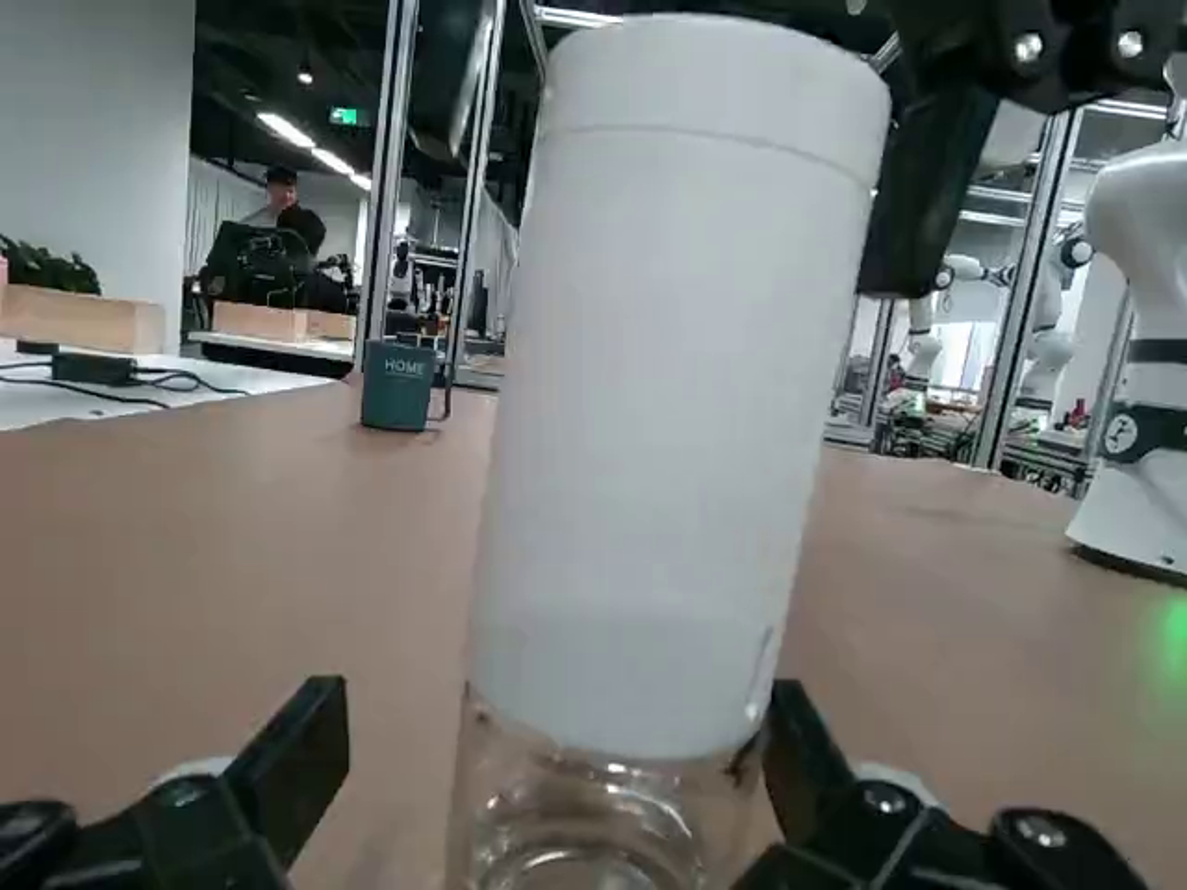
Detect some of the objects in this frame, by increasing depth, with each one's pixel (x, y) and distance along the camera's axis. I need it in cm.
dark green box: [397, 379]; 82.0 cm
black power adapter: [75, 368]; 92.4 cm
wooden box: [26, 312]; 122.7 cm
wooden box: [229, 317]; 218.8 cm

